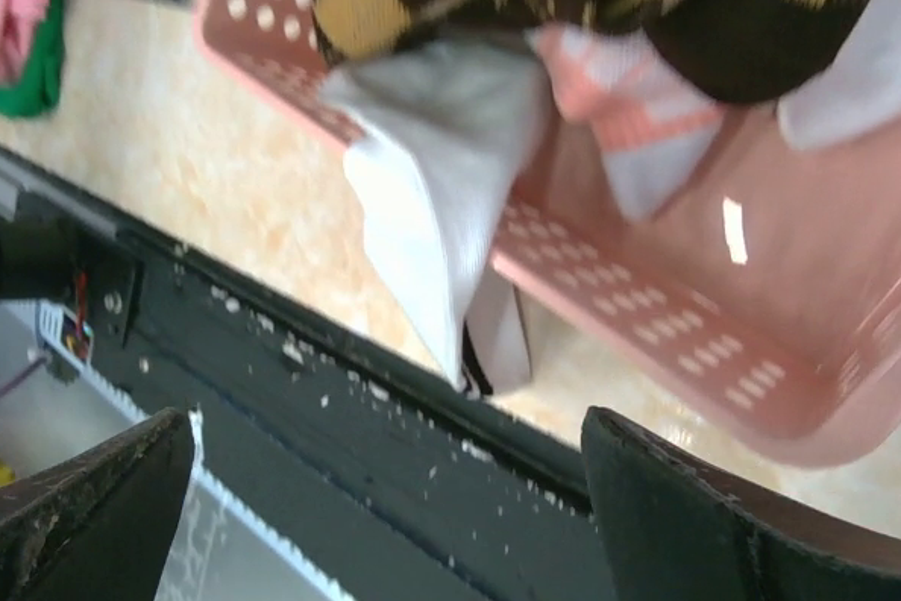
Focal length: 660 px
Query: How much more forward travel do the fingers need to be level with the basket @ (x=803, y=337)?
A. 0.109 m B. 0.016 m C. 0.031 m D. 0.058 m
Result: D
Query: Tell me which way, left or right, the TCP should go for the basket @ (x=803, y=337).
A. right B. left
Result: A
